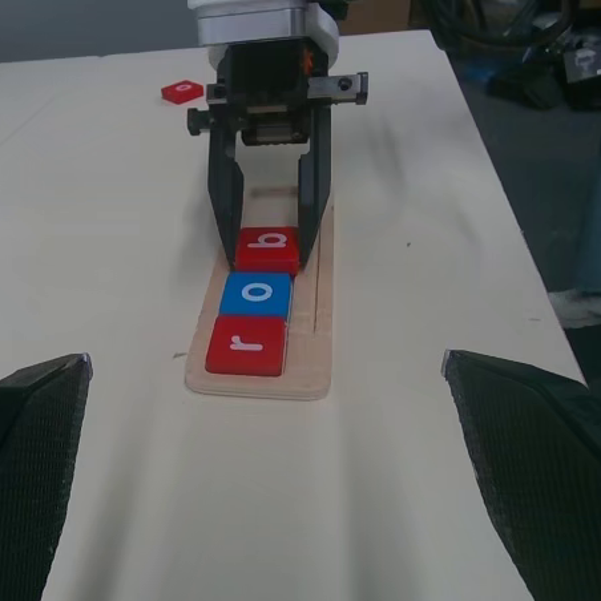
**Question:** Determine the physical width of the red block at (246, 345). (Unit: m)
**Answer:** Around 0.031 m, I'd say.

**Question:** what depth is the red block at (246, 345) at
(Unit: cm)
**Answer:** Looks like 21.8 cm.

